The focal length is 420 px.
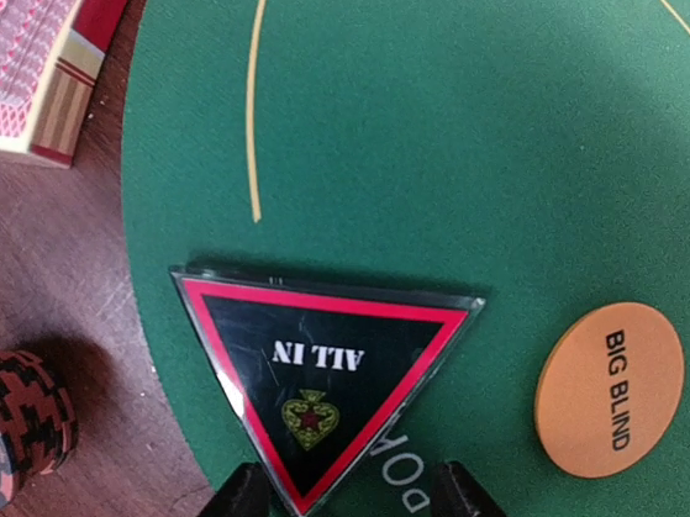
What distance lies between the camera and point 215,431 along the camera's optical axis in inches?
3.82

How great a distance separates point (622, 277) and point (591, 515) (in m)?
0.072

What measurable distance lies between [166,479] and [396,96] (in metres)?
0.119

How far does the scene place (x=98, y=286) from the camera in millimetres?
100

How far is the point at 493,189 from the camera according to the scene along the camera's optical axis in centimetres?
9.4

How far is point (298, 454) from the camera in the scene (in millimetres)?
86

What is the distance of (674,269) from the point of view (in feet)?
0.304

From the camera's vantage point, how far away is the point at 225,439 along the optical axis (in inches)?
3.82

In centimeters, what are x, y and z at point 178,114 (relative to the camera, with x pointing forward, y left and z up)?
(9.7, 4.2, 3.7)

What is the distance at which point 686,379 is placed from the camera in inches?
3.65

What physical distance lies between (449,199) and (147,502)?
0.120 meters

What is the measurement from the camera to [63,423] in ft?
0.309

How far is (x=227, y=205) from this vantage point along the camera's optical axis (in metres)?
0.097

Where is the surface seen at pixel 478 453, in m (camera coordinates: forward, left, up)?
(0.095, -0.034, -0.049)

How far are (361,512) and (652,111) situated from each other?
13.7cm

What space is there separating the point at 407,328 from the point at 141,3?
0.388 feet

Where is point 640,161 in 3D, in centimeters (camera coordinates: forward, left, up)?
(9.3, -8.1, 2.7)

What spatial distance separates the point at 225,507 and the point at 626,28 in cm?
16.0
